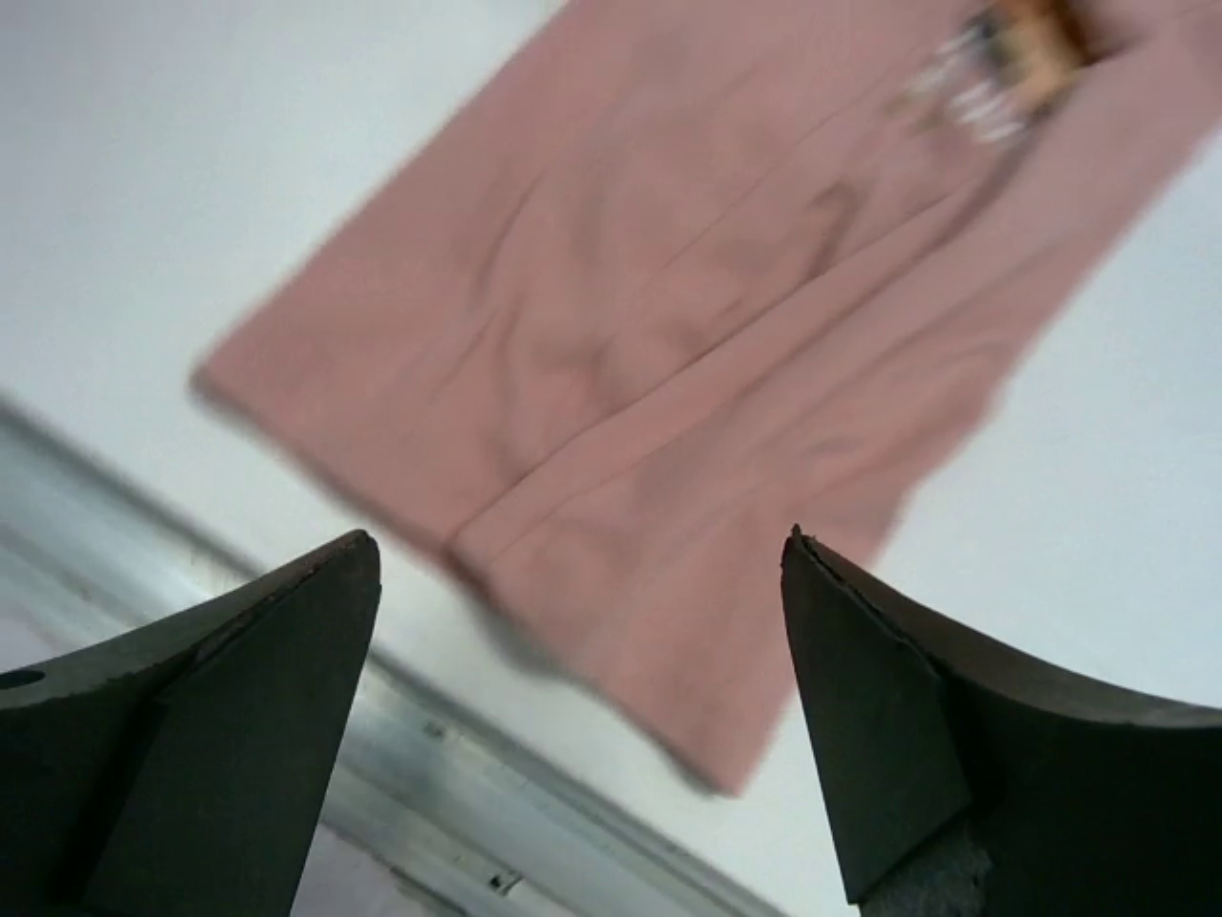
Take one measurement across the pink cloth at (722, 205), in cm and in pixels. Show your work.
True size ~ 23.7 cm
Edges: (524, 51), (983, 409)
Size in pixels = sqrt((983 - 524)**2 + (409 - 51)**2) = 582 px
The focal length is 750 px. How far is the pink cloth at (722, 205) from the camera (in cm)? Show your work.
Distance = focal length * true size / size in pixels = 750 * 23.7 / 582 = 30.5 cm
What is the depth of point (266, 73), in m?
0.251
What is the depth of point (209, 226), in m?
0.239
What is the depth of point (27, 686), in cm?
7.3
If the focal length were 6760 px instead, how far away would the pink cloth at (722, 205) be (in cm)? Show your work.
Distance = focal length * true size / size in pixels = 6760 * 23.7 / 582 = 275.3 cm
